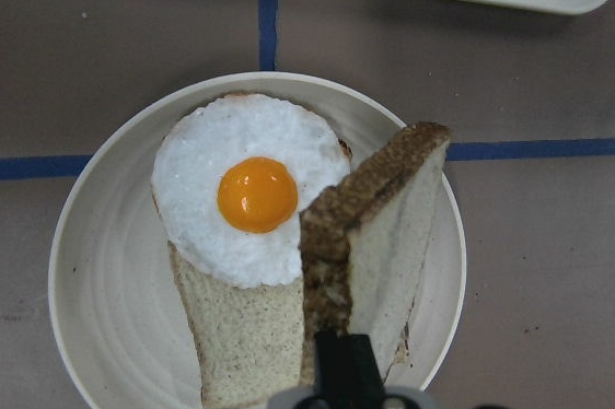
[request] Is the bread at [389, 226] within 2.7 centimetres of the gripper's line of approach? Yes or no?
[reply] No
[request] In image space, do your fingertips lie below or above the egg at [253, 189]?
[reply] Below
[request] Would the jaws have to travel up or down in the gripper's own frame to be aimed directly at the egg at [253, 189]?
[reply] Up
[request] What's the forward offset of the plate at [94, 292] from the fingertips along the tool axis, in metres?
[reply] Approx. 0.076 metres
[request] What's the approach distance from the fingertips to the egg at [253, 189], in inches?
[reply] Approx. 2.8 inches
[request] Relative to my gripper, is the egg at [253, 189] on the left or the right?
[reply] Left
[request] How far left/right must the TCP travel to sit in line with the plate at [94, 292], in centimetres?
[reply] 10.9 centimetres to the left
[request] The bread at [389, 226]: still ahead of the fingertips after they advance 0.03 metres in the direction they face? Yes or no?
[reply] No
